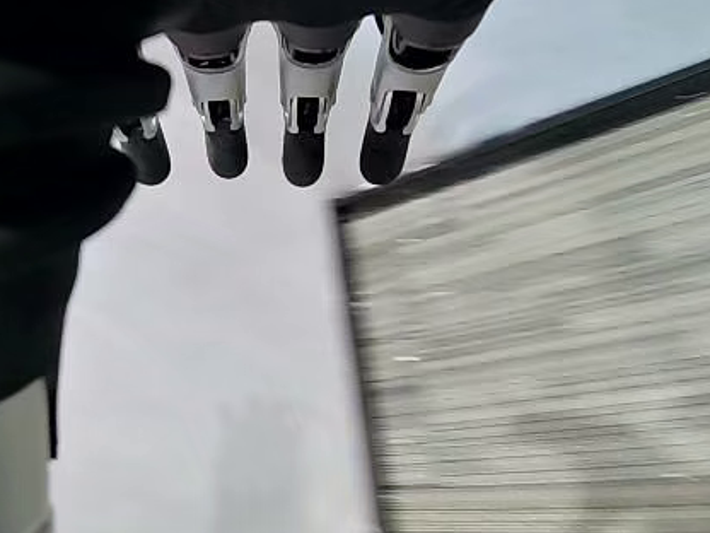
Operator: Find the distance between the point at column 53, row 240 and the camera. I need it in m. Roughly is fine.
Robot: about 0.06 m
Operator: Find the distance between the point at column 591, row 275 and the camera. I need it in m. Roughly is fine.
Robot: about 0.62 m
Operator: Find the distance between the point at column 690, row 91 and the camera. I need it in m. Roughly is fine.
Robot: about 0.61 m
